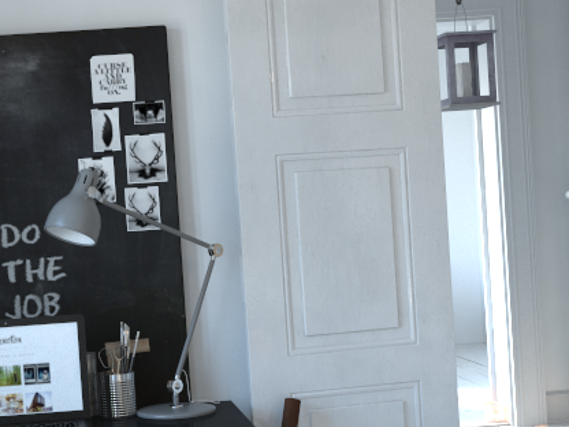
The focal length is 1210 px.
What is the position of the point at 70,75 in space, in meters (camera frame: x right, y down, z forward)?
(-0.65, -0.42, 3.66)

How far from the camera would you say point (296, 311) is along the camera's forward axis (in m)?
3.69

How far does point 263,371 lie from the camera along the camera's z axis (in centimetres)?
364

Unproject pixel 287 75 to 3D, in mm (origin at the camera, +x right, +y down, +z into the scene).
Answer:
(7, -411, 3690)

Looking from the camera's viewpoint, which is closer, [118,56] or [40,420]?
[40,420]

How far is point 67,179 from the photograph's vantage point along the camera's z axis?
365 cm

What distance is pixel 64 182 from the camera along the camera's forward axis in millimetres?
3652

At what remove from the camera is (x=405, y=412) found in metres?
3.80

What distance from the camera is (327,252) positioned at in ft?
12.2

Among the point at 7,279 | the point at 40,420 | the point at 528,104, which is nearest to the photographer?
the point at 40,420

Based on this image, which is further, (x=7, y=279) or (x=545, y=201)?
(x=545, y=201)

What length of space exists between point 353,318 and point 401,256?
0.24 meters

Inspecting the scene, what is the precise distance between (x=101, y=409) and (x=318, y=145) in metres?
1.02

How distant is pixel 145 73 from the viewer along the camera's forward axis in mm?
3699

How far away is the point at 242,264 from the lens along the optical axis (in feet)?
11.9

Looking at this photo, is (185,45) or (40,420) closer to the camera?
(40,420)

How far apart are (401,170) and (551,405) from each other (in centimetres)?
376

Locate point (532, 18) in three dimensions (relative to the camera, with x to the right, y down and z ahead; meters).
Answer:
(1.39, -1.10, 7.17)

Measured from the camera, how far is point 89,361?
11.5ft

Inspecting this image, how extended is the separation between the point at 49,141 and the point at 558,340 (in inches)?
170

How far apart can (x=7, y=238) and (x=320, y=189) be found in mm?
961

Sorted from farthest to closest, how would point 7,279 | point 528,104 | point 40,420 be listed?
point 528,104 > point 7,279 > point 40,420

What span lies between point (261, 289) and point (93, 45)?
0.90 m
